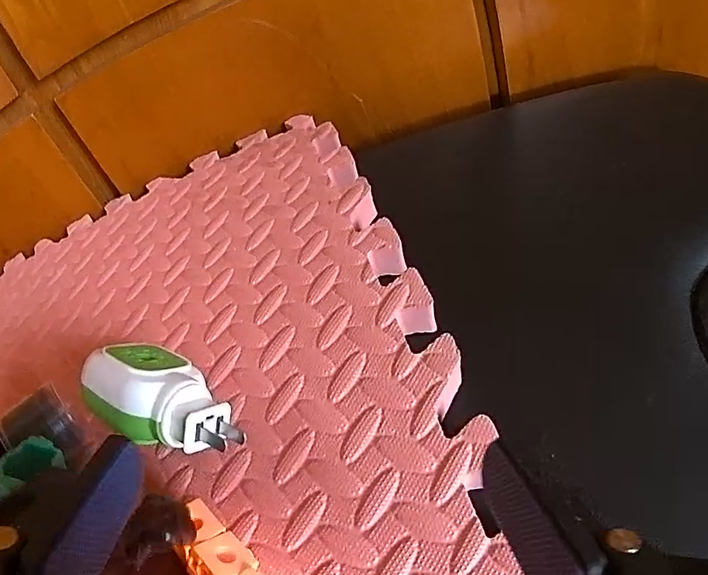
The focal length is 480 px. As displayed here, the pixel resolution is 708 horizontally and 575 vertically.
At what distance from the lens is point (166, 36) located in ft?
1.041

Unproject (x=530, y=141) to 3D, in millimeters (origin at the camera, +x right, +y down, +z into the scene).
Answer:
(136, -111, 337)

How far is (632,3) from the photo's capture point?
0.375 meters

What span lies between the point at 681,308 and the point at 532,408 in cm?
12.0

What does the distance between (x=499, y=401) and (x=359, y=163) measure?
0.742 feet

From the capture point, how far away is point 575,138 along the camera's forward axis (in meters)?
0.329

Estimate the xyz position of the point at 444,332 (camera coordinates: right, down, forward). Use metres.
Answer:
(0.044, 0.022, 0.228)

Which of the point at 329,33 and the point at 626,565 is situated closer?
the point at 626,565

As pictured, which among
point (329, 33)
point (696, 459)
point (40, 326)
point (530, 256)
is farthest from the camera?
point (329, 33)

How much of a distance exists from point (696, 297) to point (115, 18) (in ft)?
1.446

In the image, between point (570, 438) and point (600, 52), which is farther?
point (600, 52)

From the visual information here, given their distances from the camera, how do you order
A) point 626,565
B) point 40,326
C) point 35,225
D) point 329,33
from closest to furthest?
point 626,565, point 40,326, point 329,33, point 35,225

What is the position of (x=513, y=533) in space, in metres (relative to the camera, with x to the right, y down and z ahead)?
(0.038, 0.055, 0.094)

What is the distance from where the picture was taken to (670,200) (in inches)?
10.72

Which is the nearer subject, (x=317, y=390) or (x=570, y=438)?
(x=570, y=438)

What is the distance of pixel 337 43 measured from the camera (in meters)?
0.363

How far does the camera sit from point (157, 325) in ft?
0.910

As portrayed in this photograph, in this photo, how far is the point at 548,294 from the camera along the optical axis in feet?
0.771

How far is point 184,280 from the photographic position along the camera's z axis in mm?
298

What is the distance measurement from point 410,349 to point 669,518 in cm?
14.9

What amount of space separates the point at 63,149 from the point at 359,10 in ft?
0.921

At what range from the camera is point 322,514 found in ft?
0.595

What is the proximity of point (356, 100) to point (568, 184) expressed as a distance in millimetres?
202
